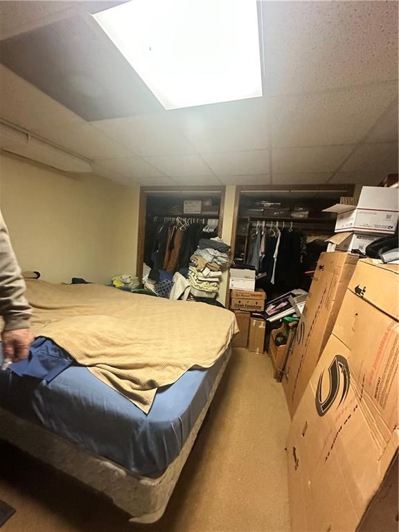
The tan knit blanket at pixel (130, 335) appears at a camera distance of 56.5 inches.
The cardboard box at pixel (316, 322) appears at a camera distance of 63.6 inches.
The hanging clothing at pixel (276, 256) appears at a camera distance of 104.0 inches.
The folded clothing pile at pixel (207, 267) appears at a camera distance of 104.0 inches.
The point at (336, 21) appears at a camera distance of 33.9 inches.
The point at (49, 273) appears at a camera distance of 91.3 inches.
